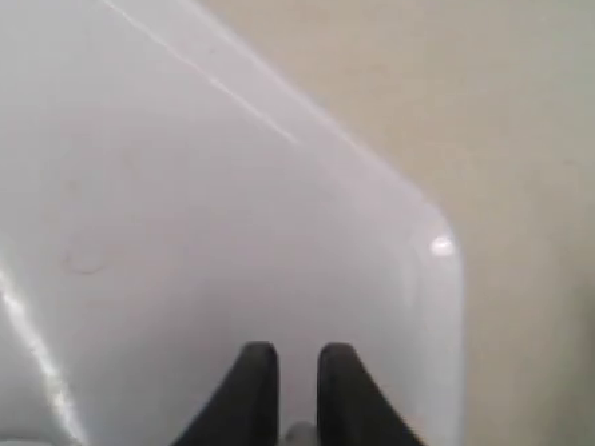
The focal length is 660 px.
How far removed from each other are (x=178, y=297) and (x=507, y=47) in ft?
1.03

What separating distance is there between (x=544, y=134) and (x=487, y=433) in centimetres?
21.5

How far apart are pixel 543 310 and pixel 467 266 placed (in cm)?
6.7

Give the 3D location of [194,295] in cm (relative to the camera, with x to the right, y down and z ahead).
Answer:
(-3.0, 2.1, 19.0)

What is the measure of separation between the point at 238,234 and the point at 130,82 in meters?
0.06

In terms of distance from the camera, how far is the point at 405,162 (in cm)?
29.6

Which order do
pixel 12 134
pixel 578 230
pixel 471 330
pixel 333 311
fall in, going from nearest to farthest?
pixel 12 134 < pixel 333 311 < pixel 471 330 < pixel 578 230

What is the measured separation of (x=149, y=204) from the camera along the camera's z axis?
18.8cm

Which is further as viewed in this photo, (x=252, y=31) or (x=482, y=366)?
(x=482, y=366)

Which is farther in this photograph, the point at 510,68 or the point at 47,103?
the point at 510,68

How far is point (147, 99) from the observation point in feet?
0.65

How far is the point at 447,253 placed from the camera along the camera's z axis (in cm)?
28.0

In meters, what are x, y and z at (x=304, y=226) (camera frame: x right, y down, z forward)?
(0.002, 0.001, 0.231)

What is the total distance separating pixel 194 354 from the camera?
0.18 meters

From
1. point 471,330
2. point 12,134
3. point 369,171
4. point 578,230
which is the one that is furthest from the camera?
point 578,230

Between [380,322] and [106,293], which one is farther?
[380,322]

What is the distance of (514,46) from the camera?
42.6 centimetres

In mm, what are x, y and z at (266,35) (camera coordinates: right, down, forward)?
(-12, -72, 252)

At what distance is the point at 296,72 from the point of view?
25.8cm

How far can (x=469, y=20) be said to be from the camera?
1.275 ft

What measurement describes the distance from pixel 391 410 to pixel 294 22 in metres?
0.20

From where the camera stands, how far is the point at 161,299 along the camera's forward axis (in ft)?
0.60

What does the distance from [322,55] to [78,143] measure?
0.422 ft
